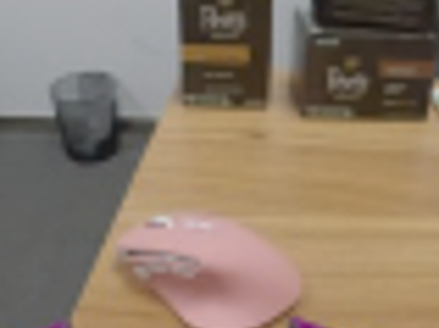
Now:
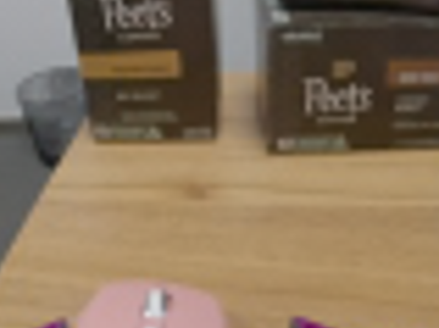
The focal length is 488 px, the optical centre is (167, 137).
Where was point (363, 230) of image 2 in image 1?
[363, 159]
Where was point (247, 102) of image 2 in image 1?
[286, 86]
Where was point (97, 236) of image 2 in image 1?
[198, 157]
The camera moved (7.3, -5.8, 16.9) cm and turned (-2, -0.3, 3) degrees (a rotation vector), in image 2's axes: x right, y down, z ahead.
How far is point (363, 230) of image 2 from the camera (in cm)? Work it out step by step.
Match in image 1: (363, 159)
Lens distortion: too large to triangulate
Estimated depth ≈ 26.3 cm
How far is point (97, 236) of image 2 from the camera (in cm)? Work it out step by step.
Match in image 1: (198, 157)
Lens distortion: small
Without the rotation = (198, 157) rotated by (2, 0.3, -3) degrees = (201, 138)
Disparity in x = 201 − 97 = 104 px
Pixels from centre = 201 − 167 = 34 px
Depth = (focal length × move right − pixels from centre × move ahead) ÷ disparity = (488 × 7.3 − 34 × 16.9) ÷ 104 = (3562.4 − 574.6) ÷ 104 = 2987.8 ÷ 104 = 28.7 cm
